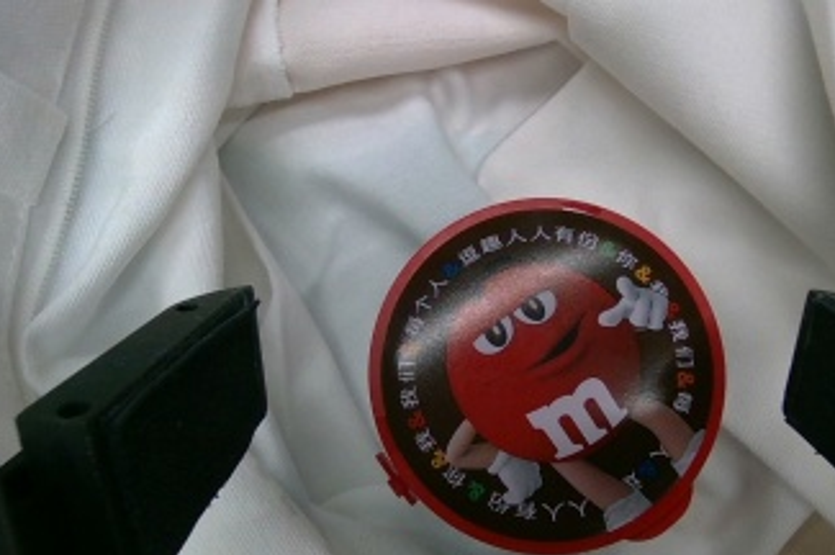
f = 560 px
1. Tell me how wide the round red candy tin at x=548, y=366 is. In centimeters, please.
6
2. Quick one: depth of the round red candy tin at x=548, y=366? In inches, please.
4
